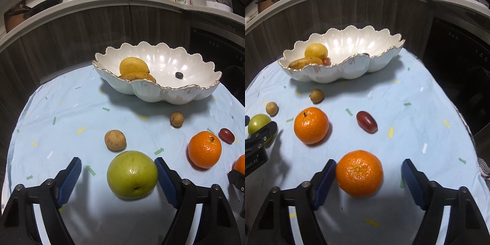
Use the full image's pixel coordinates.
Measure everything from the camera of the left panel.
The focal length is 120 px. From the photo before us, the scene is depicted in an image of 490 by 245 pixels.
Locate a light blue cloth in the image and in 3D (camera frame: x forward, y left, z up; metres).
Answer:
(66, 120), at (0.188, 0.098, 0.004)

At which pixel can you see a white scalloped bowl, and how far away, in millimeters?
(165, 92), 140 millimeters

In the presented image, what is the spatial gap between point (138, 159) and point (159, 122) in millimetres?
95

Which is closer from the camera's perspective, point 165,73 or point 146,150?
point 146,150

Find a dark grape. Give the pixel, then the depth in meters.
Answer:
(179, 75), 0.246 meters

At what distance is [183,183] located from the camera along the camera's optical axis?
6.7cm

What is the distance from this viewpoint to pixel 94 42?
1.604 feet

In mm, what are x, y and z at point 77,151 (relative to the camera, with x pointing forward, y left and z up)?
(147, 62, -39)

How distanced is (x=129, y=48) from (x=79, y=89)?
20.0 cm

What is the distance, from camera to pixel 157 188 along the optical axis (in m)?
0.11

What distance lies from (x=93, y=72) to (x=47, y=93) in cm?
14.8

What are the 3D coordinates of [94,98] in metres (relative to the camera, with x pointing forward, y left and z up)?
(0.226, 0.056, 0.049)

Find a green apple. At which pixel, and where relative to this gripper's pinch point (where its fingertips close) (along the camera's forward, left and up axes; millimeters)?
(132,174), offset (-44, -14, 0)

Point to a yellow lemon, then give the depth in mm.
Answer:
(134, 65), 208 mm

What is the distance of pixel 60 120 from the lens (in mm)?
189

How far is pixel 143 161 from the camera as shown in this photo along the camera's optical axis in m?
0.09

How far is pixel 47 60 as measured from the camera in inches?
18.42

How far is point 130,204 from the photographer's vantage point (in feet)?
0.33

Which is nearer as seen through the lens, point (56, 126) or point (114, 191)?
point (114, 191)

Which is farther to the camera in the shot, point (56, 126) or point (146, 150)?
point (56, 126)

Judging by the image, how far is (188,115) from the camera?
178 millimetres

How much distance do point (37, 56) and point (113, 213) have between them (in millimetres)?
717
